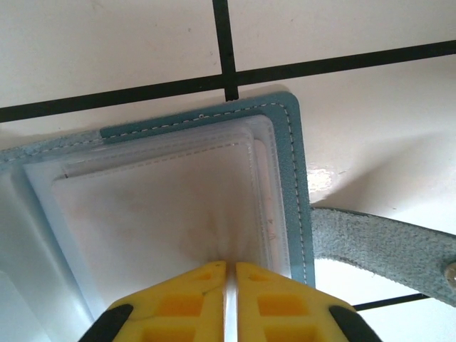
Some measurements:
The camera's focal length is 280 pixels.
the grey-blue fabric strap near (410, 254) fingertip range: 5.7 cm
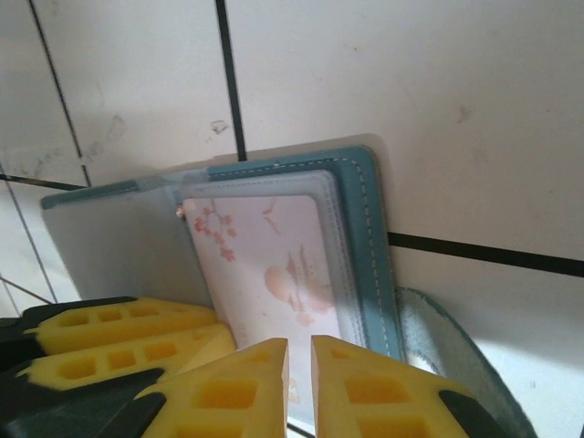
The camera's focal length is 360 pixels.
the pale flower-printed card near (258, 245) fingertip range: 3.7 cm
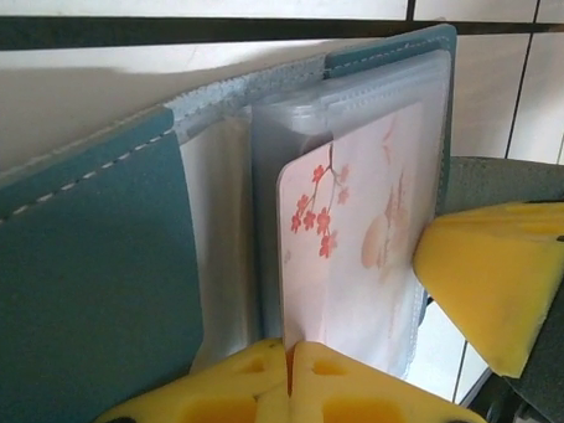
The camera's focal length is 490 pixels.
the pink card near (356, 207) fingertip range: 3.4 cm
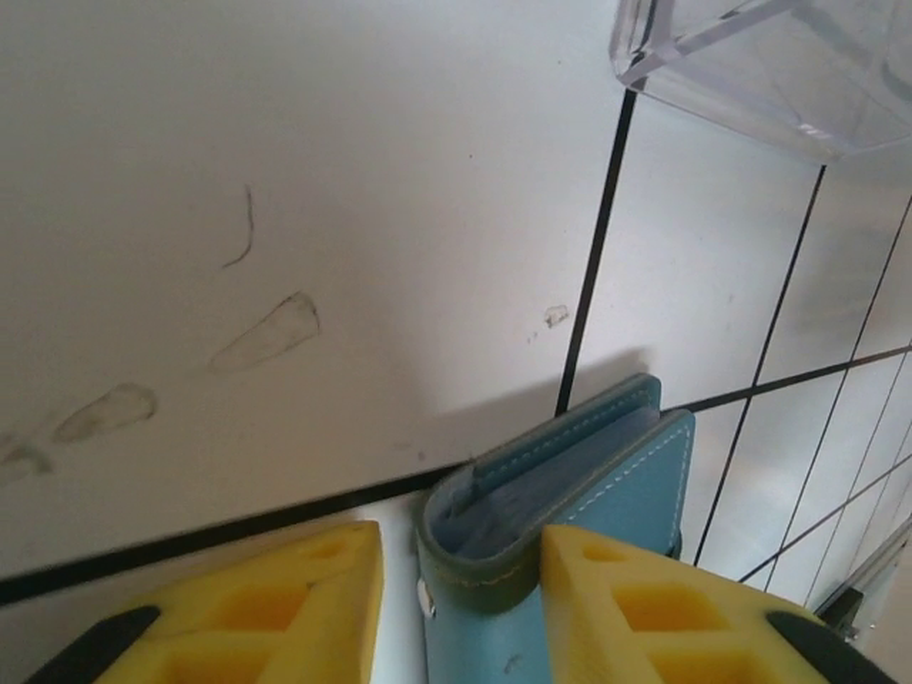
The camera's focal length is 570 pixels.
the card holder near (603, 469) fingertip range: 3.3 cm
